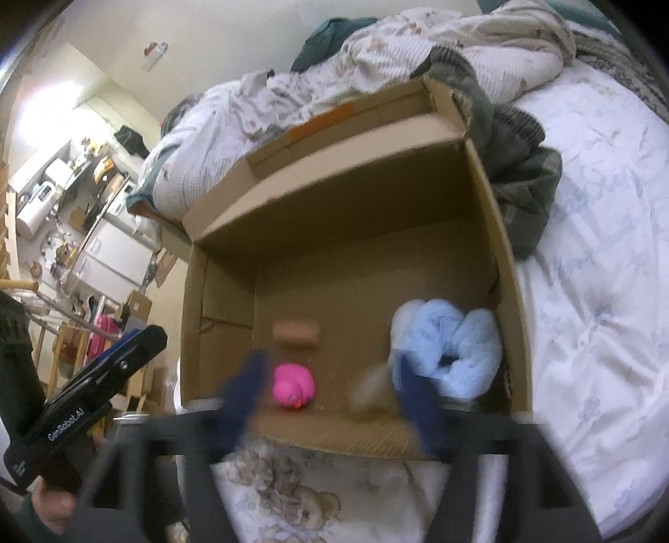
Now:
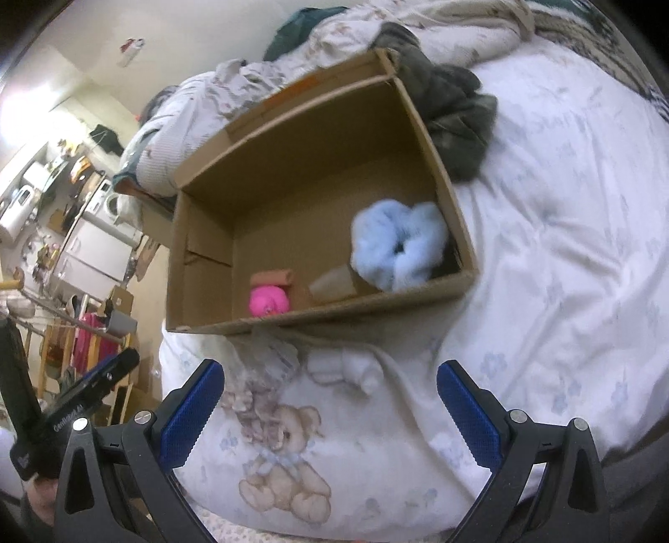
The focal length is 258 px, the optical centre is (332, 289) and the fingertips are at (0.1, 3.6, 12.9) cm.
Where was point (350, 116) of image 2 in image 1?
[402, 180]
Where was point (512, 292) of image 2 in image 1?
[552, 405]
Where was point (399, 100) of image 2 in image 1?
[468, 169]
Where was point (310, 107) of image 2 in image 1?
[352, 168]
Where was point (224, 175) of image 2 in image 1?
[244, 232]
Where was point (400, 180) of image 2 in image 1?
[452, 259]
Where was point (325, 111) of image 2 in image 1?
[370, 171]
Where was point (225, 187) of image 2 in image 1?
[246, 243]
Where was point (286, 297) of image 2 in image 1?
[313, 380]
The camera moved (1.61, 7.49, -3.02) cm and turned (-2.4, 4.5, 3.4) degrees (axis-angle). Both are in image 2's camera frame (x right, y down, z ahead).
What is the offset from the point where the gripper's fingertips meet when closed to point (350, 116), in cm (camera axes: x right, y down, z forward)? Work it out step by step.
Match in image 1: (402, 180)
Lens distortion: too large to triangulate
Estimated depth ≈ 20.7 cm
Right of the camera ≈ 1.7 cm
Down from the camera ≈ -16.7 cm
Offset = (right, down, depth) - fingertips = (1.7, -16.7, 20.7) - (0.1, 3.6, 12.9) = (1.6, -20.3, 7.8) cm
Between the fingers? no
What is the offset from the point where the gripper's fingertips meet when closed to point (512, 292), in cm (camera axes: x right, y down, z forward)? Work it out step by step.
Match in image 1: (552, 405)
Lens distortion: too large to triangulate
Estimated depth ≈ 18.1 cm
Right of the camera ≈ 15.4 cm
Down from the camera ≈ 0.3 cm
Offset = (right, down, depth) - fingertips = (15.4, 0.3, 18.1) - (0.1, 3.6, 12.9) = (15.3, -3.3, 5.2) cm
Between the fingers? no
